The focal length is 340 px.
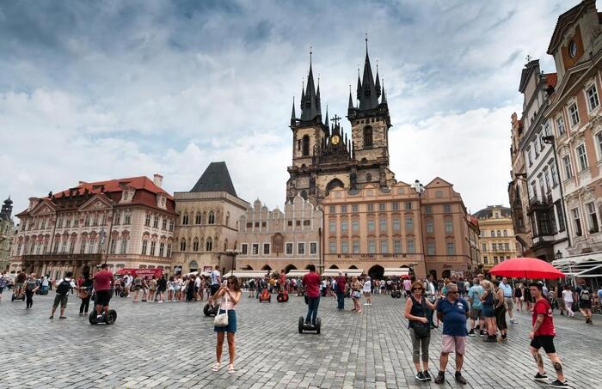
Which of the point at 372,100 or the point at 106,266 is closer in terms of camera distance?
the point at 106,266

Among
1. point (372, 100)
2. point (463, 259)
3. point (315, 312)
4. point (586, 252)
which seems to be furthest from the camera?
point (372, 100)

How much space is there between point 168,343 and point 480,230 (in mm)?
78730

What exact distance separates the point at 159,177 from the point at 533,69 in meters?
51.4

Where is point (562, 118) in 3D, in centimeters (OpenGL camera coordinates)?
(1617, 467, -2108)

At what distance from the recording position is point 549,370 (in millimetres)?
6219

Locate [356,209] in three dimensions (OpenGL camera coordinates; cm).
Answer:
(734, -205, -4516)

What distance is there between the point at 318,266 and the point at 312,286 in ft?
115

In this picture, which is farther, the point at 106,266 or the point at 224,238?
the point at 224,238

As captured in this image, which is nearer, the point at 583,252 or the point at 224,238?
the point at 583,252

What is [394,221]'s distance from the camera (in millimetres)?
43500

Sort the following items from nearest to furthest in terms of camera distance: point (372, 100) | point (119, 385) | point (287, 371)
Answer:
1. point (119, 385)
2. point (287, 371)
3. point (372, 100)

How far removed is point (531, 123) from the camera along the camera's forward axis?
92.8 feet

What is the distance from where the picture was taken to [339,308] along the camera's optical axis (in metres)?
15.9

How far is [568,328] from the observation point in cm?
1169

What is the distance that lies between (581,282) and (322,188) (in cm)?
4707

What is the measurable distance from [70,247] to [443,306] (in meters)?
56.3

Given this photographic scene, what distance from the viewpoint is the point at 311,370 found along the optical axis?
5855mm

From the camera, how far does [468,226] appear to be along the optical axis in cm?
5228

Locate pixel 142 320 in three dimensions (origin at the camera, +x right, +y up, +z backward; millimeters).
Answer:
(-5275, -4203, -11352)

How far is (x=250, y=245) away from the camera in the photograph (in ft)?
156

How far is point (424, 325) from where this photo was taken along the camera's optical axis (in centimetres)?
551

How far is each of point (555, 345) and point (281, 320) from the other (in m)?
7.91
